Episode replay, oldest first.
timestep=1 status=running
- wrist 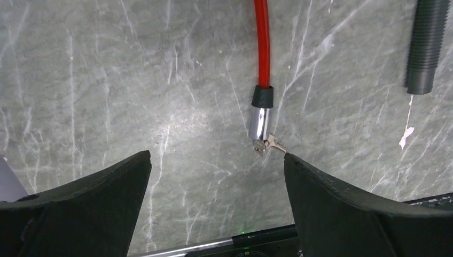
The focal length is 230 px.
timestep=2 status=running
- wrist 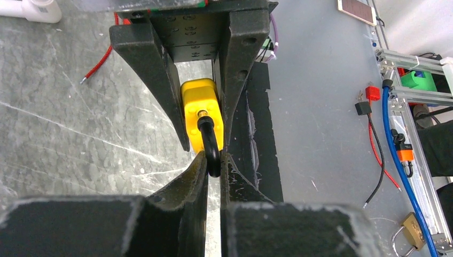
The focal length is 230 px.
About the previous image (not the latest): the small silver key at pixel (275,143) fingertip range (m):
0.163
